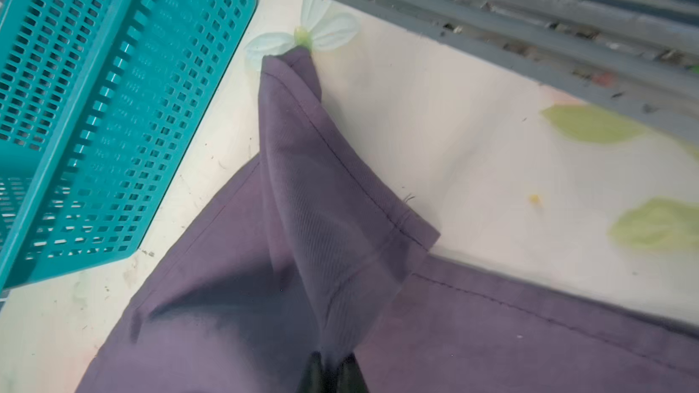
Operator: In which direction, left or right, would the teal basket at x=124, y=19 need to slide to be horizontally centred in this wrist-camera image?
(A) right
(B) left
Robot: A
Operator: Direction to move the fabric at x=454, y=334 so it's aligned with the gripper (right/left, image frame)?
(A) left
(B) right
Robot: A
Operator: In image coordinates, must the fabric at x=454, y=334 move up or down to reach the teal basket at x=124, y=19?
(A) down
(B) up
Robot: B
